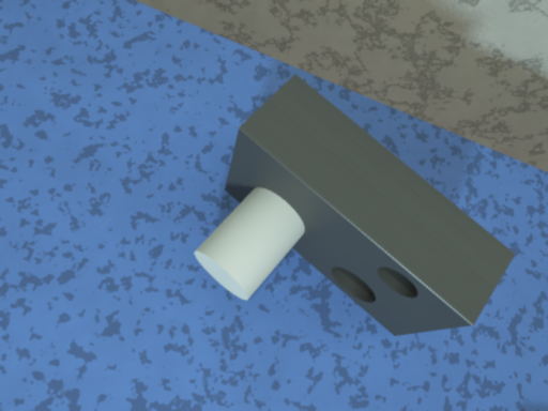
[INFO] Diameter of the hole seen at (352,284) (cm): 4.4
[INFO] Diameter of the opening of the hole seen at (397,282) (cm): 3.2
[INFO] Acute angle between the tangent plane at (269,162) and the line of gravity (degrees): 1
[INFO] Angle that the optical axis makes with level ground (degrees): 68
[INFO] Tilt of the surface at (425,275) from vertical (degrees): 89
